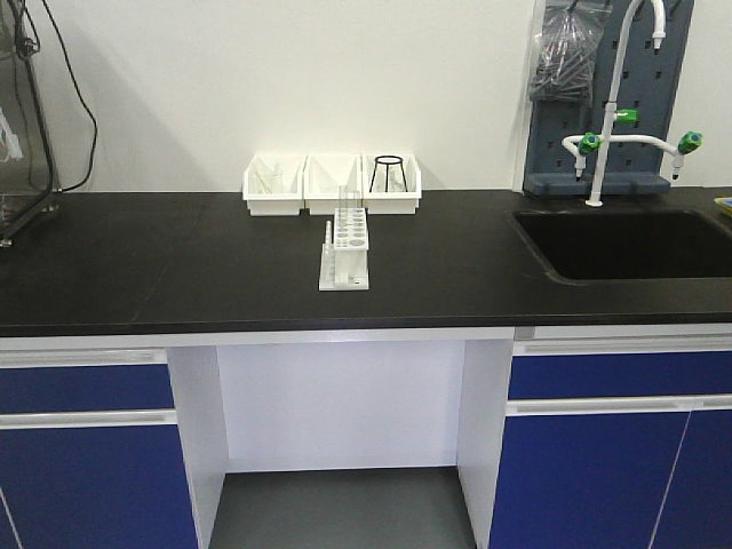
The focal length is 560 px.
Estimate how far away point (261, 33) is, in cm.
152.2
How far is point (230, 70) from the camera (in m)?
1.571
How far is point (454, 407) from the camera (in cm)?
159.1
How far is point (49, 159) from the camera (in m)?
1.611
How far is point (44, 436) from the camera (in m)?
1.151
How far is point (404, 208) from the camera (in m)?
1.502
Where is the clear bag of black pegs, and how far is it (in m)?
(566, 41), 1.510 m
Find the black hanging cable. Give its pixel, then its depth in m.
(85, 90), 1.561 m
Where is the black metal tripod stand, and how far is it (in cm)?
(399, 161), 164.1 cm
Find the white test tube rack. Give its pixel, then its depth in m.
(343, 263), 1.149 m
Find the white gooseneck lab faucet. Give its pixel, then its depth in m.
(596, 144), 1.503 m
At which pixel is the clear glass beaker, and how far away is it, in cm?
(273, 170), 163.2 cm
